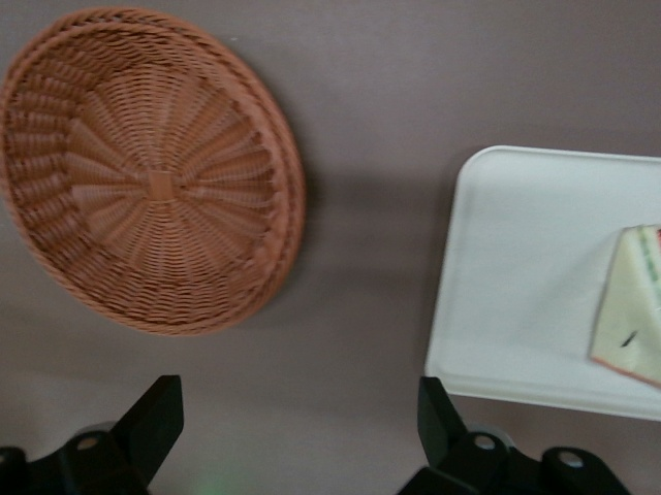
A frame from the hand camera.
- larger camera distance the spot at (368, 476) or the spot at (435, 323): The spot at (368, 476)
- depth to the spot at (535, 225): 37.4 centimetres
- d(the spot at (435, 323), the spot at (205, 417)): 31.7 centimetres
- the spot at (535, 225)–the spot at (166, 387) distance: 35.1 centimetres
